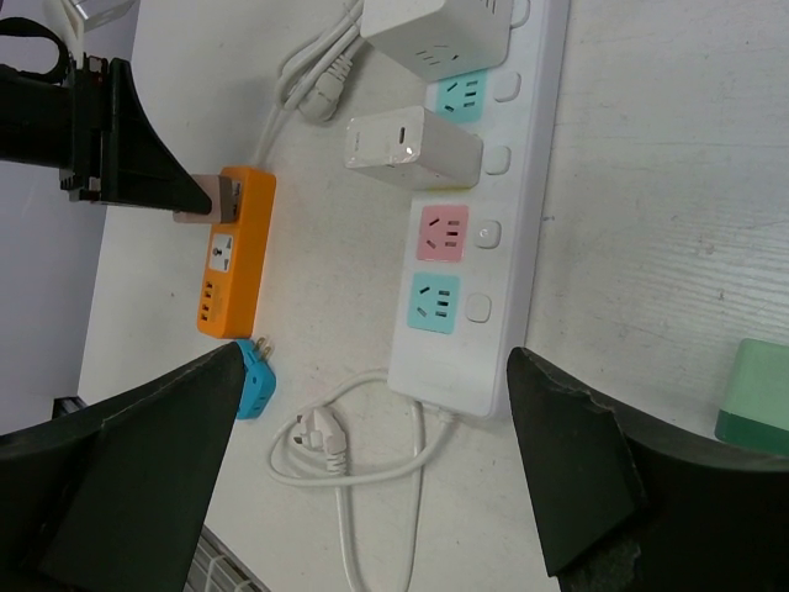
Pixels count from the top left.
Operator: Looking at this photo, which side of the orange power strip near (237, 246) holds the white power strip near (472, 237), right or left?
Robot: right
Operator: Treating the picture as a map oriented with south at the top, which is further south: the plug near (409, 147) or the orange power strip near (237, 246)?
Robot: the plug
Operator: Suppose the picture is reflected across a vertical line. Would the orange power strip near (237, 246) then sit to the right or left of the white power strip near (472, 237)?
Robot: right
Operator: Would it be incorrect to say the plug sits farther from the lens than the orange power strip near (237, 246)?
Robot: yes
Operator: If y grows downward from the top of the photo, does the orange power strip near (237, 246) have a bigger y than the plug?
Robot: yes
